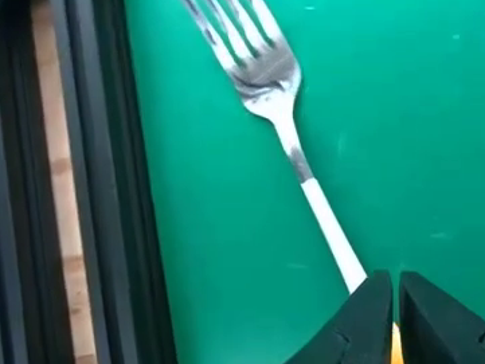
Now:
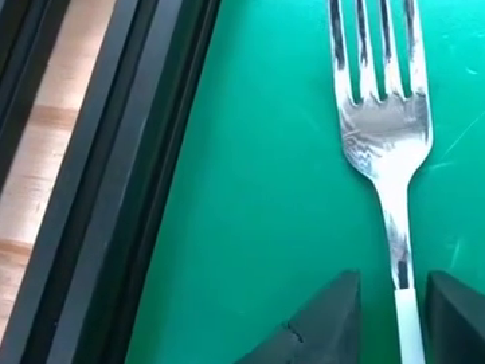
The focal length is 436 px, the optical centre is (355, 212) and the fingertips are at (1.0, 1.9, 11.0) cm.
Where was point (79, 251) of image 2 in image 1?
[109, 254]
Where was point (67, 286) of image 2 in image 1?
[113, 284]
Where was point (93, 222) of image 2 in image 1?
[108, 230]
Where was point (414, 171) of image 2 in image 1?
[294, 100]
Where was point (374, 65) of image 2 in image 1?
[239, 33]
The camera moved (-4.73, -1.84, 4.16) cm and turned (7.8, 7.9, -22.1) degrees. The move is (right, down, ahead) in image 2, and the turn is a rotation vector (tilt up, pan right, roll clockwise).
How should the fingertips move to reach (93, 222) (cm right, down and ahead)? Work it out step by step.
Same point in image 1: (108, 230)
Lens distortion: small
Corrected for the turn = (108, 230) rotated by (-7.8, -7.9, 22.1) degrees = (24, 177)
Parallax in x = 24 - 93 = -69 px
Pixels from centre = 24 - 355 = -331 px
Depth = (focal length * move right - pixels from centre * move ahead) / parallax = (436 * (-4.73) - (-331) * 4.16) / (-69) = (-2062.28 - (-1376.96)) / (-69) = -685.32 / (-69) = 9.9 cm
Right of the camera = (x - centre x) * depth / focal length = (93 - 355) * 9.9 / 436 = -5.9 cm
Down from the camera = (y - centre y) * depth / focal length = (222 - 212) * 9.9 / 436 = 0.2 cm
From the fingertips = (right, down, depth) - fingertips = (-5.9, 0.2, 9.9) - (1.0, 1.9, 11.0) = (-6.9, -1.7, -1.1) cm
Between the fingers? no
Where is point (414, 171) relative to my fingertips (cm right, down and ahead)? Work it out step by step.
Same point in image 1: (294, 100)
Lens distortion: small
Corrected for the turn = (294, 100) rotated by (-7.8, -7.9, 22.1) degrees = (271, 133)
Parallax in x = 271 - 414 = -143 px
Pixels from centre = 271 - 355 = -84 px
Depth = (focal length * move right - pixels from centre * move ahead) / parallax = (436 * (-4.73) - (-84) * 4.16) / (-143) = (-2062.28 - (-349.44)) / (-143) = -1712.84 / (-143) = 12.0 cm
Right of the camera = (x - centre x) * depth / focal length = (414 - 355) * 12.0 / 436 = 1.6 cm
Down from the camera = (y - centre y) * depth / focal length = (171 - 212) * 12.0 / 436 = -1.1 cm
From the fingertips = (right, down, depth) - fingertips = (1.6, -1.1, 12.0) - (1.0, 1.9, 11.0) = (0.6, -3.0, 1.0) cm
Between the fingers? no
